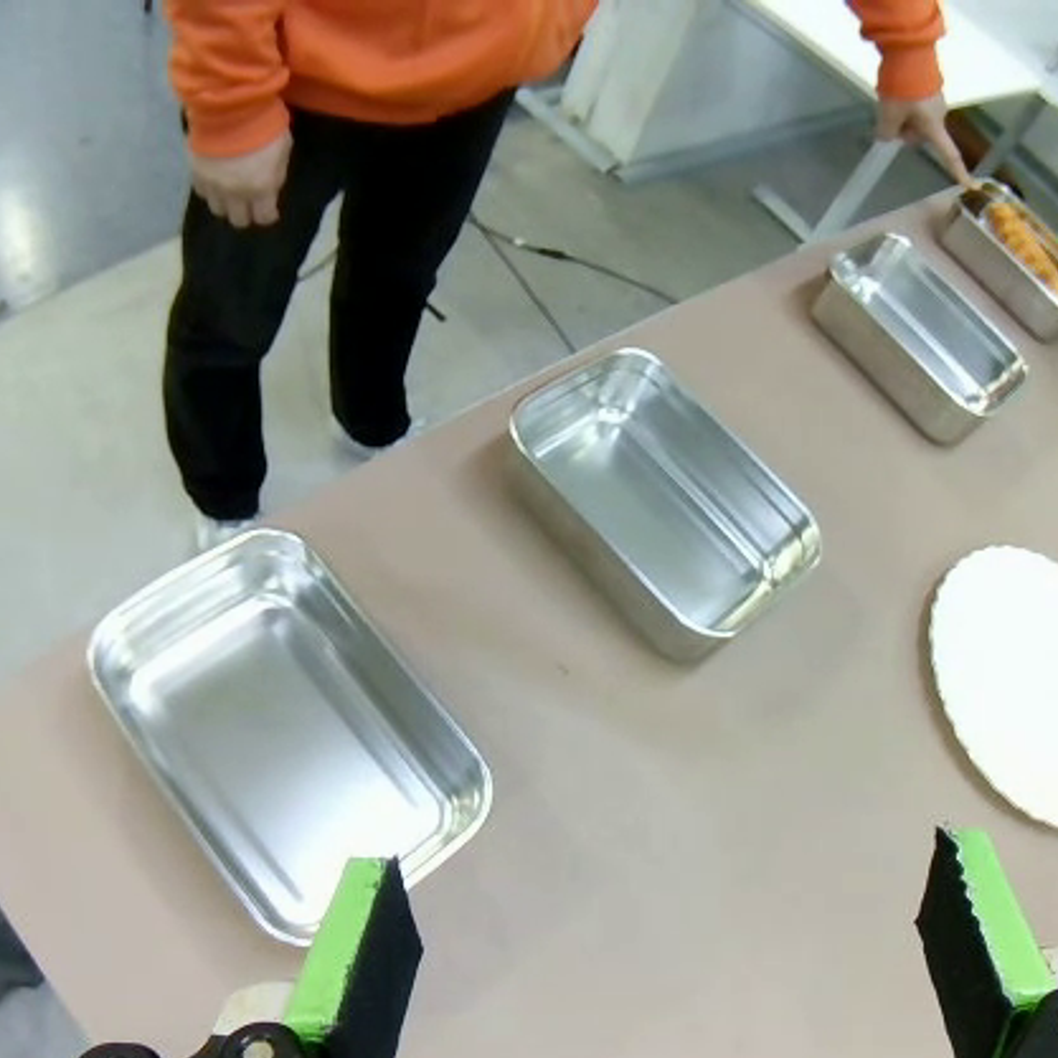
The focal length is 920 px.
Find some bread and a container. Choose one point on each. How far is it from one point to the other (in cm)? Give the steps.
Bread: pixel (1008, 222), depth ≈ 85.7 cm
Container: pixel (681, 526), depth ≈ 59.2 cm
Gap across the image ≈ 53.4 cm
Depth gap = 85.7 - 59.2 = 26.5 cm
Total distance = √(gap across the image² + depth gap²) = √(53.4² + 26.5²) = 59.6 cm
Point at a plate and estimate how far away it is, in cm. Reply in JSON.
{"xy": [1041, 686], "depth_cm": 63.3}
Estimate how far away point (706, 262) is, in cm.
204.8
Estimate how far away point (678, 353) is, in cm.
66.1
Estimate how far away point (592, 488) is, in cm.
58.1
